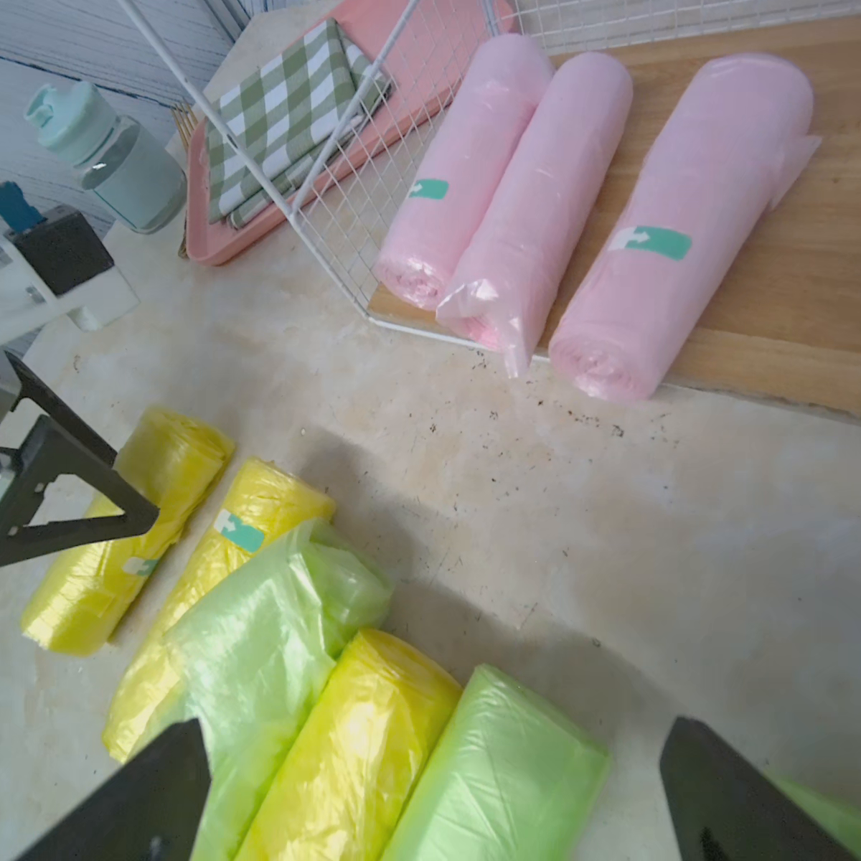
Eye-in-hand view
Q1. To be at the pale pink cylindrical roll at (732, 148), must the yellow roll at (172, 455) go farther from the camera or closer to it?
1. farther 2. closer
A1. 2

Q2. On which side of the pale pink cylindrical roll at (732, 148) do the gripper's jaws appear in the photo, left or right?
1. left 2. right
A2. 1

Q3. Does the yellow roll at (172, 455) have to move left or right to be centred horizontally in the picture?
1. right 2. left
A3. 1

Q4. Down or up in the image: which way moves the gripper toward the pale pink cylindrical roll at (732, 148)?
1. up 2. down
A4. 1

